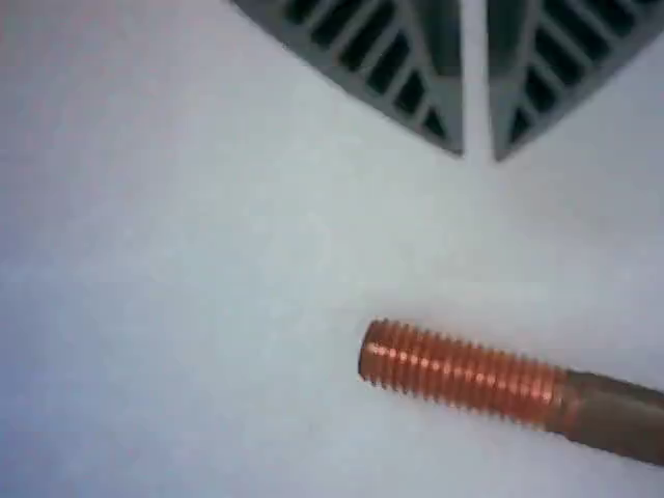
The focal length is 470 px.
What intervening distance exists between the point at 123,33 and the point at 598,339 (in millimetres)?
199

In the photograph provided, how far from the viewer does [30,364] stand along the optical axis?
15.2 centimetres

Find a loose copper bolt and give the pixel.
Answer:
[467, 375]

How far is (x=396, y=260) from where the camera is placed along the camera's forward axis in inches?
6.47

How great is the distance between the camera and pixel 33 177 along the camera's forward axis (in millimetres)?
158

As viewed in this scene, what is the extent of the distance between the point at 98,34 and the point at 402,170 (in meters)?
0.117

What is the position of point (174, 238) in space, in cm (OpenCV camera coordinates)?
(-5.3, -0.4, 15.9)

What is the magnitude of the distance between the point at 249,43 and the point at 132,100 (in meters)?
0.046

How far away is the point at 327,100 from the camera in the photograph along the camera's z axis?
16.9 centimetres

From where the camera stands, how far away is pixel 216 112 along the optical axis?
6.51 inches

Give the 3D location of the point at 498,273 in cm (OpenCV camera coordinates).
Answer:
(5.9, 0.8, 16.7)

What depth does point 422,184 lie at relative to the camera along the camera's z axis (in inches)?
6.63

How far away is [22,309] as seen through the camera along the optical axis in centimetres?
15.4

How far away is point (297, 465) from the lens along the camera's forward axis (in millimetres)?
155

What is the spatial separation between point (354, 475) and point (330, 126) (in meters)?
0.120
